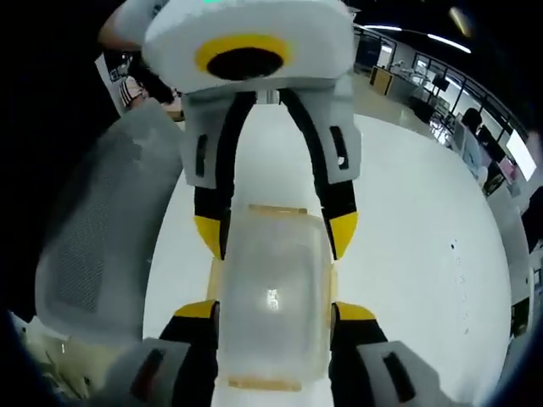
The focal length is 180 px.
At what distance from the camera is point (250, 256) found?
23.9cm

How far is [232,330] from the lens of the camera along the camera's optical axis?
7.33 inches

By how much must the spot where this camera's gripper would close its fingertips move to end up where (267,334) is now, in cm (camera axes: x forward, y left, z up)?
(5.8, 1.7, -8.6)

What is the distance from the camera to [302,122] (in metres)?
0.092

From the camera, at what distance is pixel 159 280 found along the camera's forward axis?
0.213 meters

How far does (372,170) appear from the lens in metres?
0.343

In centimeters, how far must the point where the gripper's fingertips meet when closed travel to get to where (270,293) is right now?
9.6

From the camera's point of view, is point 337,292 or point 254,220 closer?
point 337,292

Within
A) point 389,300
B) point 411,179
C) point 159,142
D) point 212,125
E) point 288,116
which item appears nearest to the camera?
point 212,125

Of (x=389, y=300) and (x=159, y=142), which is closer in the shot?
(x=389, y=300)

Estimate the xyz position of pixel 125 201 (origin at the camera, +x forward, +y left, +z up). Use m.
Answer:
(0.226, 0.246, 0.029)

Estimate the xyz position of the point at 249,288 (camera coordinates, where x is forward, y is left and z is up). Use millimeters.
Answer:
(216, 29, -90)

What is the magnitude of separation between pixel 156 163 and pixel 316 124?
0.333 metres

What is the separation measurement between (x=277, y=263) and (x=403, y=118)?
3.950m

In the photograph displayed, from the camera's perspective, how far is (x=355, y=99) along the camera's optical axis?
8.237ft

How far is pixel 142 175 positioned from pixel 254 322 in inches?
12.11

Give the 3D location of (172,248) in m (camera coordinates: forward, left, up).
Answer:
(0.240, 0.151, -0.046)

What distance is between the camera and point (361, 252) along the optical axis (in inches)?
9.62

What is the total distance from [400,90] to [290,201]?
5.067 meters

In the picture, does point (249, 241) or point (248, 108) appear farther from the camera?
point (249, 241)

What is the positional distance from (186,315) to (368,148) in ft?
1.590

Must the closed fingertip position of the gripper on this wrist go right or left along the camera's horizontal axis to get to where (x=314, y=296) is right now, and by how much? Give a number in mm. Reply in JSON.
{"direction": "right", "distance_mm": 43}

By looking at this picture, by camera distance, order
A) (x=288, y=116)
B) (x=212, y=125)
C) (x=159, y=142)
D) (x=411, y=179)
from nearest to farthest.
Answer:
(x=212, y=125), (x=159, y=142), (x=411, y=179), (x=288, y=116)

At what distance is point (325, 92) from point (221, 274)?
227 mm

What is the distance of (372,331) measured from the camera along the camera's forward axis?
0.062 metres

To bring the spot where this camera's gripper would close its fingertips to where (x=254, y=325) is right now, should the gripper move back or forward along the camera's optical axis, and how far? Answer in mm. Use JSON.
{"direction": "forward", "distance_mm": 64}

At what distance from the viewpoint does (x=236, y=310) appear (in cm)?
20.0
